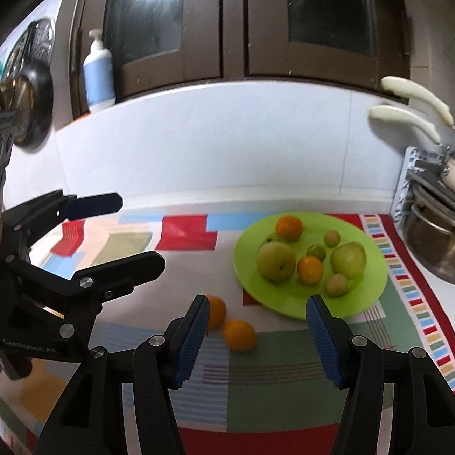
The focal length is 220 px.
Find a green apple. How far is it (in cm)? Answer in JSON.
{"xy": [277, 263], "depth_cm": 25.3}
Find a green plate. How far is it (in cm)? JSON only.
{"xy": [286, 297], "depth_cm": 24.5}
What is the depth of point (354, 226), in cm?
34.6
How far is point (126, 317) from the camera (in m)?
0.226
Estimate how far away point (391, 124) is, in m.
0.302
